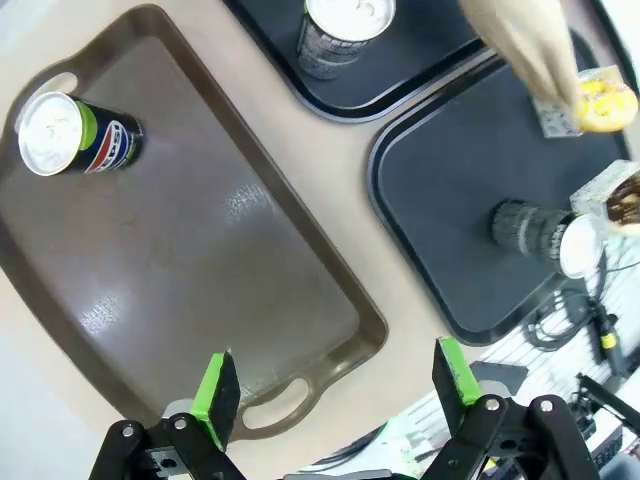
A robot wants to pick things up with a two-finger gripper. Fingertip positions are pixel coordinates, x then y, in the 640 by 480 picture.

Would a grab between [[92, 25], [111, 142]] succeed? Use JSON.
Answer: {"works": false, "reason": "finger_hits_object"}

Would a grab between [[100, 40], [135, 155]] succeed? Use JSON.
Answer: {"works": false, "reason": "slips"}

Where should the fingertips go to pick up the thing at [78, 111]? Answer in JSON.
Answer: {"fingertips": [[65, 188], [81, 81]]}

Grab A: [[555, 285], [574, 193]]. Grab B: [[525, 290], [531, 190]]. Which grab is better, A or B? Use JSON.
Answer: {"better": "A", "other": "slips"}

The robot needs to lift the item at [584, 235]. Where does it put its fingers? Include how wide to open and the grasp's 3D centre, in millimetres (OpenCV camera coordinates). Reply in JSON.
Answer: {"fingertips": [[547, 280], [571, 197]], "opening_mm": 75, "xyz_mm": [207, -5, 266]}

